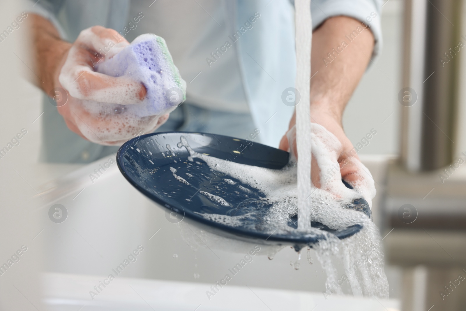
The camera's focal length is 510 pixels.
**Question:** what depth is the dark blue plate at
**Answer:** 52.8 cm

**Question:** Let me know the depth of point (16, 233).
**Answer:** 33.6 cm

**Question:** Please tell me the depth of point (405, 182) as seen from the camera.
**Answer:** 27.9 cm

**Question:** I need to know: is point (392, 248) nearer the camera than point (319, 52) is?
**Answer:** Yes

